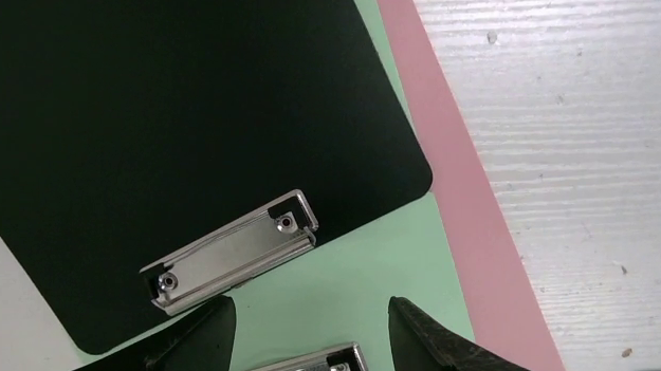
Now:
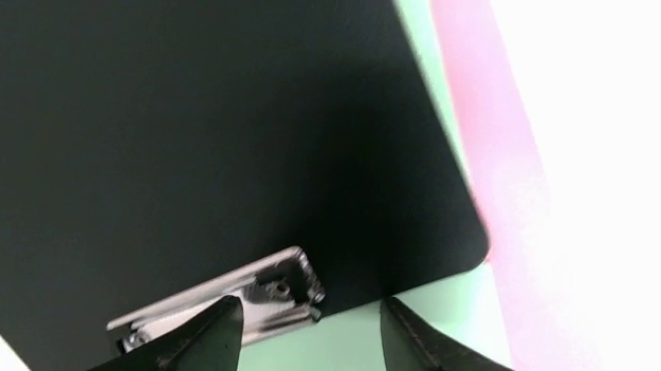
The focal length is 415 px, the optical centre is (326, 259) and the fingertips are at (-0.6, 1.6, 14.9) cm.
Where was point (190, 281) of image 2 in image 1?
[215, 223]
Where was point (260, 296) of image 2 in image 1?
[270, 229]
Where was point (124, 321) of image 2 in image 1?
[155, 264]
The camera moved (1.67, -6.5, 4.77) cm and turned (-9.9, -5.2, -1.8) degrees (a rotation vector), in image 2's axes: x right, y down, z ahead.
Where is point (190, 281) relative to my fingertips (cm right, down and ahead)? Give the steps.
In image 1: (215, 223)
Lens distortion: small
With the camera's turn undone = (215, 223) rotated by (9.9, 5.2, 1.8) degrees = (254, 147)
Parallax in y = 147 - 281 = -134 px
Pixels from centre = 147 - 259 = -112 px
Depth = (focal length × move down - pixels from centre × move ahead) / parallax = (415 × (-6.5) - (-112) × 4.77) / (-134) = (-2697.5 - (-534.24)) / (-134) = -2163.26 / (-134) = 16.1 cm
Right of the camera = (x - centre x) × depth / focal length = (190 - 326) × 16.1 / 415 = -5.3 cm
Down from the camera = (y - centre y) × depth / focal length = (281 - 259) × 16.1 / 415 = 0.9 cm
Offset = (right, down, depth) - fingertips = (-5.3, 0.9, 16.1) - (-0.6, 1.6, 14.9) = (-4.7, -0.7, 1.2) cm
If I closed now, would that point be between the fingertips? maybe
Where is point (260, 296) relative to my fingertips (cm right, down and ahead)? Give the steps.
In image 1: (270, 229)
Lens distortion: small
With the camera's turn undone = (270, 229) rotated by (9.9, 5.2, 1.8) degrees = (309, 155)
Parallax in y = 155 - 296 = -141 px
Pixels from centre = 155 - 259 = -104 px
Depth = (focal length × move down - pixels from centre × move ahead) / parallax = (415 × (-6.5) - (-104) × 4.77) / (-141) = (-2697.5 - (-496.08)) / (-141) = -2201.42 / (-141) = 15.6 cm
Right of the camera = (x - centre x) × depth / focal length = (260 - 326) × 15.6 / 415 = -2.5 cm
Down from the camera = (y - centre y) × depth / focal length = (296 - 259) × 15.6 / 415 = 1.4 cm
Offset = (right, down, depth) - fingertips = (-2.5, 1.4, 15.6) - (-0.6, 1.6, 14.9) = (-1.9, -0.2, 0.7) cm
If I closed now, would that point be between the fingertips? maybe
